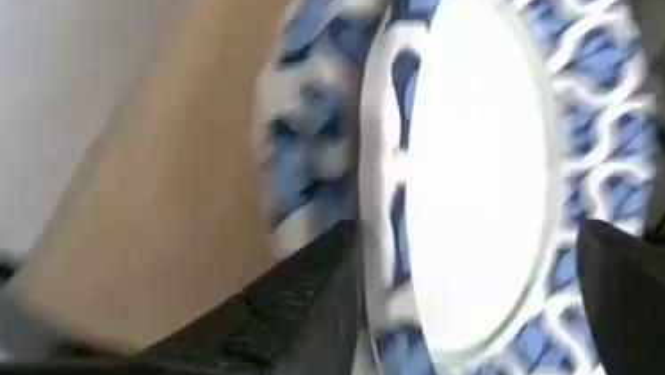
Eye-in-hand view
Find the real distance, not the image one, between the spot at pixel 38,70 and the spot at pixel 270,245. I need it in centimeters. ~16.7 centimeters
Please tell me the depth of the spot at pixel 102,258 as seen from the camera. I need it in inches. ~6.1 inches
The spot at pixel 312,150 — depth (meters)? ~0.122 meters
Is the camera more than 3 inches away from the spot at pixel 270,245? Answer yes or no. Yes
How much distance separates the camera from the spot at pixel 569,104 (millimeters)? ~229 millimeters
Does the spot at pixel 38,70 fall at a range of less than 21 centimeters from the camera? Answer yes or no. No
